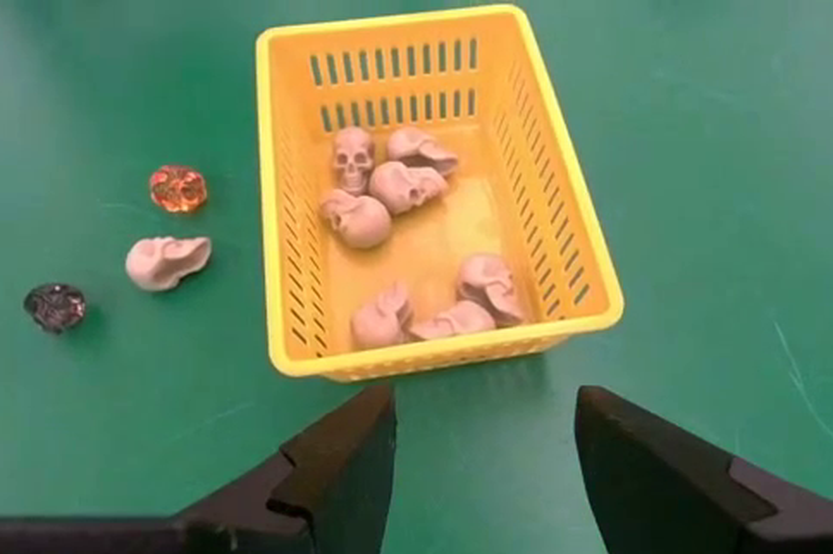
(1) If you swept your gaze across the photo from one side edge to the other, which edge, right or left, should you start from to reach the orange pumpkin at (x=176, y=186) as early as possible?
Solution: left
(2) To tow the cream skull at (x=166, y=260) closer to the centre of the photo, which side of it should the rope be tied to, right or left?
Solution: right
